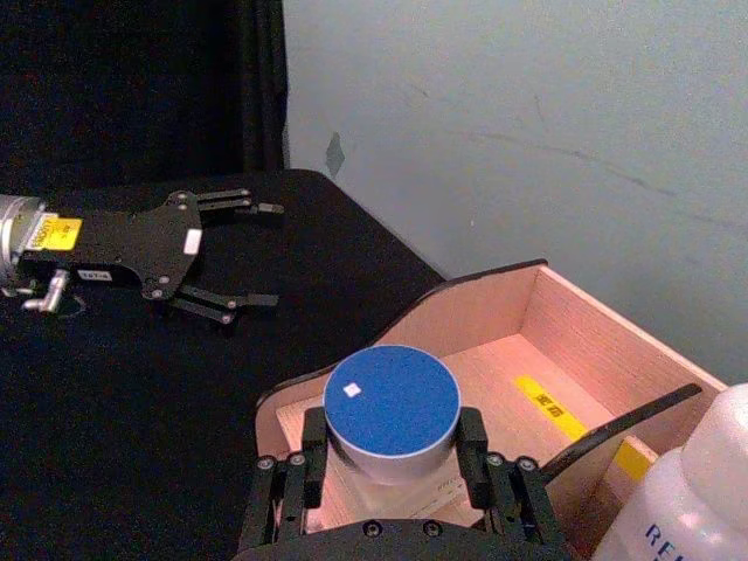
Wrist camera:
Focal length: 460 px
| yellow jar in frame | False |
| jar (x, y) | <390, 409> |
